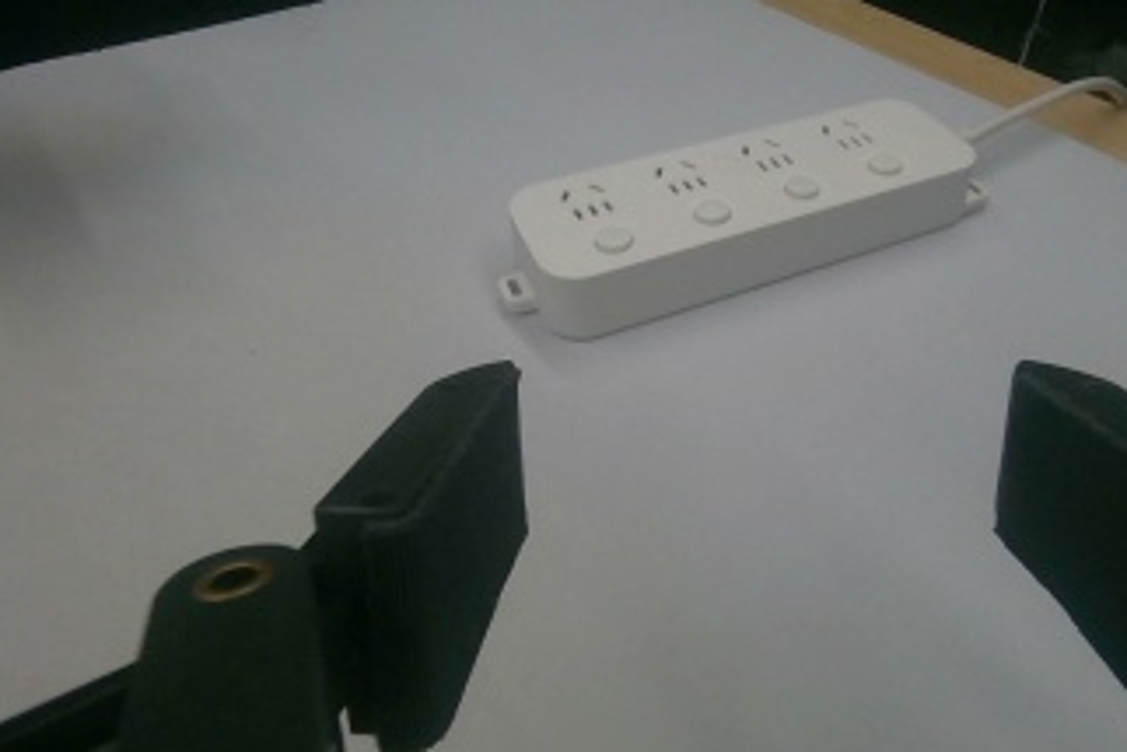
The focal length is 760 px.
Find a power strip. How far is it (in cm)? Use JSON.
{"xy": [666, 232], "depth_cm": 29.4}
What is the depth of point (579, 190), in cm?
31.4
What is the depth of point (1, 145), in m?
0.393
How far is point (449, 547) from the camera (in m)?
0.074
